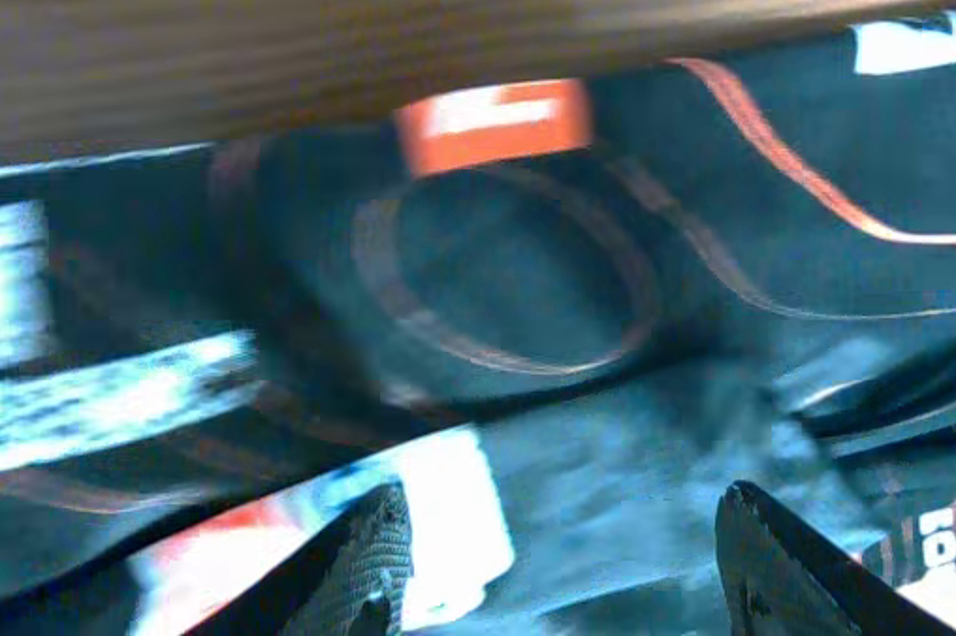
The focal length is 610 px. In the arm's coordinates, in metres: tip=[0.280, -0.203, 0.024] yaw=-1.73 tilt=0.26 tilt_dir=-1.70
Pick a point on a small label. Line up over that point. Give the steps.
Small label: at (902, 46)
Going straight down, the gripper lands at: (518, 394)
Error right in the picture ≈ 0.067 m
Error up in the picture ≈ 0.067 m
Picture right, in the arm's axes = (cos(yaw), sin(yaw)) = (cos(-1.73), sin(-1.73)) = (-0.159, -0.987)
Picture up, in the arm's axes = (-sin(yaw), cos(yaw)) = (0.987, -0.159)
Move = error right × picture right + error up × picture up = 0.067 × (-0.159, -0.987) + 0.067 × (0.987, -0.159) = (0.055, -0.077) m
Goal = tip + move = (0.280, -0.203) + (0.055, -0.077) = (0.335, -0.280) m
Length of the move = √(0.055² + (-0.077)²) = 0.095 m
Lined up before the move (within 0.02 m)? 0.095 ≥ 0.02, so no
